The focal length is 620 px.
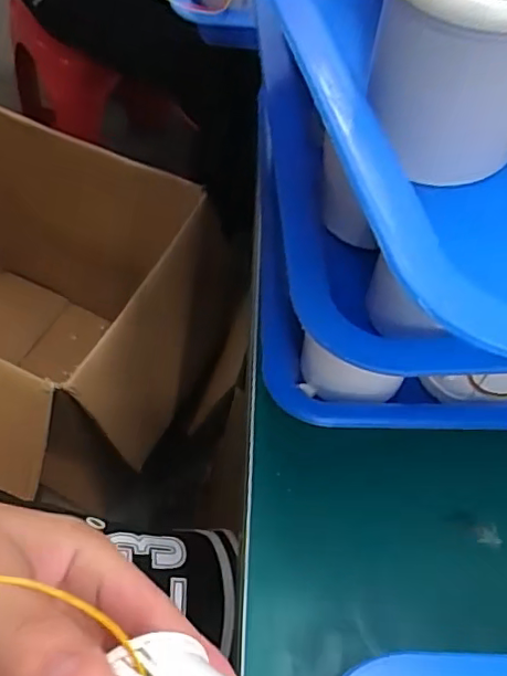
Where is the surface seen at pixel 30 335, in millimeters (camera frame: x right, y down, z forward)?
(-448, 0, 1196)

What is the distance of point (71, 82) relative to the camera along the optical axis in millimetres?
1093

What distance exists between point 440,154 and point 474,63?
3.3 cm

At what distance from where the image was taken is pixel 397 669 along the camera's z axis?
21.2 cm

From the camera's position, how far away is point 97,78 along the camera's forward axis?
1058 millimetres

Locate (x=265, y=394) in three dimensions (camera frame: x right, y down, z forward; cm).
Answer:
(0.4, 2.8, 28.8)

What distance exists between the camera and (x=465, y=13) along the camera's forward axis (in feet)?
0.571

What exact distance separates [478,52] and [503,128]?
31 millimetres

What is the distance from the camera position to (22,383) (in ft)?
2.177

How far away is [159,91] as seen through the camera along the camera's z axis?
1.088 m

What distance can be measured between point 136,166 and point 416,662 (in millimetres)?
779

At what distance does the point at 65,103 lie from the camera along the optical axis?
1.156 meters

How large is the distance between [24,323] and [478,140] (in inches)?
44.25

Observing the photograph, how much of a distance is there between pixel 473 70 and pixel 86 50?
0.991m

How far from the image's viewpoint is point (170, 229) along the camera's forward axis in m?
0.937

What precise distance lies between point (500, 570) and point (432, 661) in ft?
0.244

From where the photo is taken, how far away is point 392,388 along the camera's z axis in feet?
0.986

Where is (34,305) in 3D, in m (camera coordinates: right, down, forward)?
(-0.442, -0.059, 1.213)
